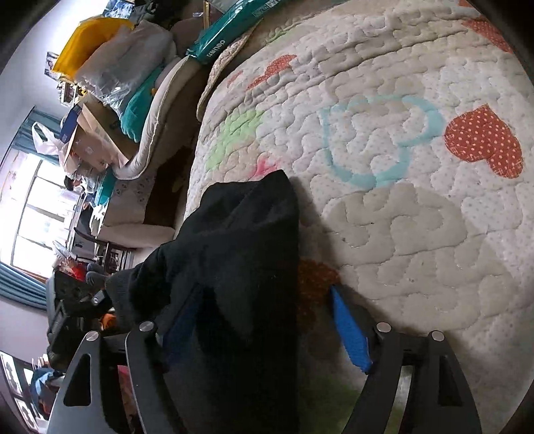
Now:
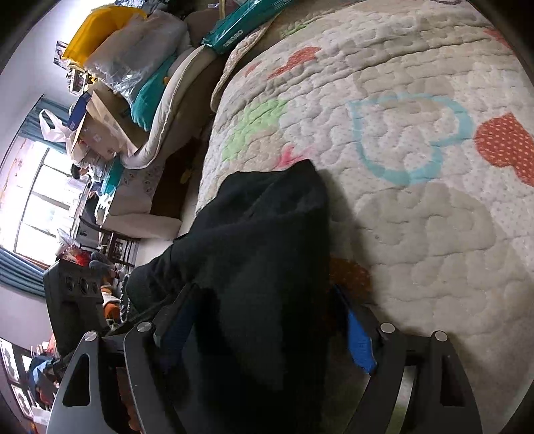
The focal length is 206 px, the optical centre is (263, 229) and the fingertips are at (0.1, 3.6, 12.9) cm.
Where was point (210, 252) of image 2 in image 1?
[192, 257]
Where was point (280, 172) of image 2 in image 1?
[255, 182]
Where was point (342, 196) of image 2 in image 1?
[311, 202]
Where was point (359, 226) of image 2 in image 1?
[326, 230]
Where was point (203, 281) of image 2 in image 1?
[187, 283]
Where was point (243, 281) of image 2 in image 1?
[223, 284]
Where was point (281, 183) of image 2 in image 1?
[256, 192]
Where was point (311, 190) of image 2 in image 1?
[282, 199]
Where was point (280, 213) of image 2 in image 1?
[256, 220]
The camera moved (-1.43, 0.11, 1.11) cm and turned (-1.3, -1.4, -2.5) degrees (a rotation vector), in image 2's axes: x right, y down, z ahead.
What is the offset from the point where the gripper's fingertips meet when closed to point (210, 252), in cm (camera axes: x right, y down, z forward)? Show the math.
Same point in image 1: (192, 257)
Lens distortion: too large to triangulate
Estimated depth ≈ 12.8 cm
Right of the camera = (x - centre x) * depth / focal length = (210 - 263) * 12.8 / 206 = -3.3 cm
Down from the camera = (y - centre y) * depth / focal length = (252 - 229) * 12.8 / 206 = 1.4 cm
Offset = (right, down, depth) - fingertips = (-3.3, 1.4, 12.8) - (0.1, 3.6, 12.9) = (-3.4, -2.2, -0.1) cm
Would the fingertips close on that exact spot? no
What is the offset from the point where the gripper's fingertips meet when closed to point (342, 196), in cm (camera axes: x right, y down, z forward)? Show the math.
Same point in image 1: (311, 202)
Lens distortion: too large to triangulate
Estimated depth ≈ 12.9 cm
Right of the camera ≈ 5.3 cm
Down from the camera ≈ -2.2 cm
Offset = (right, down, depth) - fingertips = (5.3, -2.2, 12.9) - (0.1, 3.6, 12.9) = (5.2, -5.8, 0.0) cm
Would the fingertips close on that exact spot? no
